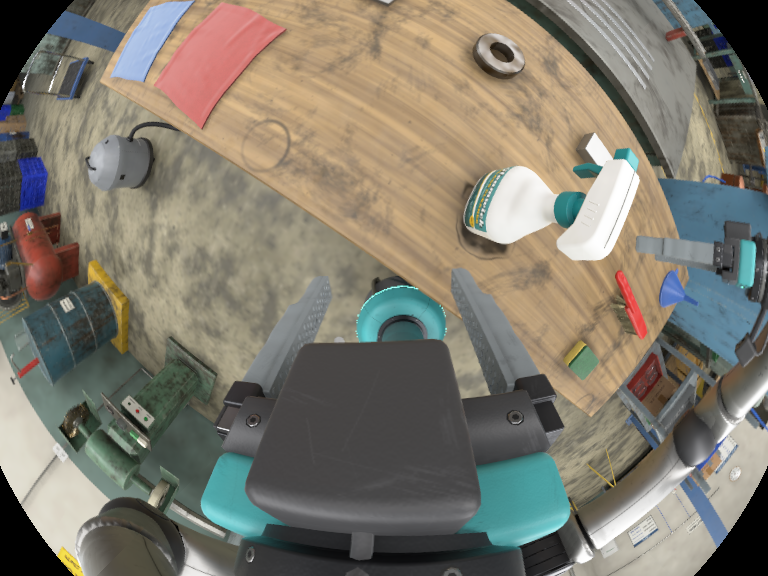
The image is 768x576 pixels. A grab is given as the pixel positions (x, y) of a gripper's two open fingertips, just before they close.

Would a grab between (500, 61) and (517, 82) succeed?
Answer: Yes

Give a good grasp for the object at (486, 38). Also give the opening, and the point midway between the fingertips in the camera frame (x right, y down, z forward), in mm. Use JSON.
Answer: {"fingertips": [[472, 71], [495, 54]], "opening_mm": 67, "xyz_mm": [167, -373, 281]}

